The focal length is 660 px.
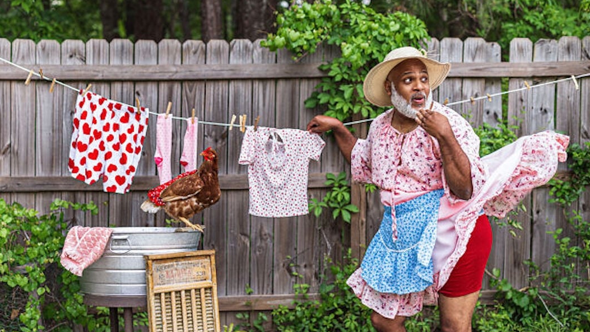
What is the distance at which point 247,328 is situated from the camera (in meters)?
4.68

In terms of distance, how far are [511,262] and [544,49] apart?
1.54 m

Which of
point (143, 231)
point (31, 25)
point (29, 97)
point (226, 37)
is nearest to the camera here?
point (143, 231)

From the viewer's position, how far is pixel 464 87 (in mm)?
4662

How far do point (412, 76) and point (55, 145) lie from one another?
2554 mm

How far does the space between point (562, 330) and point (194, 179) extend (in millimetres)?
2658

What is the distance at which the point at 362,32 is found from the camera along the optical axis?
4.38 m

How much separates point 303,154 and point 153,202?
0.98 metres

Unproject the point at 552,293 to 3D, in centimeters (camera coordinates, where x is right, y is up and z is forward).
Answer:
(181, -89, 471)

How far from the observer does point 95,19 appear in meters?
11.1

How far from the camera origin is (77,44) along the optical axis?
4.37 m

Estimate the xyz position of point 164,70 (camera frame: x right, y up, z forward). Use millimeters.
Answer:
(-877, 640, 4418)

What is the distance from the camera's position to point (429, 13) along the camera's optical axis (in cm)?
648

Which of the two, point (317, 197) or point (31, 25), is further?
point (31, 25)

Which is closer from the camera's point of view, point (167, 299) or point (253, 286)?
point (167, 299)

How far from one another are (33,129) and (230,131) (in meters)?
1.31

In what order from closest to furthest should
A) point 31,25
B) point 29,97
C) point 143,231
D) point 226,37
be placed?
point 143,231 < point 29,97 < point 31,25 < point 226,37

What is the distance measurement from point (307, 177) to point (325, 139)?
478 mm

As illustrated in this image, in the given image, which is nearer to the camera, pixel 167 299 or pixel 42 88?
pixel 167 299

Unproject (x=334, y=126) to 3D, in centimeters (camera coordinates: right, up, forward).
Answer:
(22, 22, 363)

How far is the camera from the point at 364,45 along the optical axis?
14.0 ft

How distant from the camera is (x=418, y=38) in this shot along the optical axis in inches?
176

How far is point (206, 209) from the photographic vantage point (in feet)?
14.9
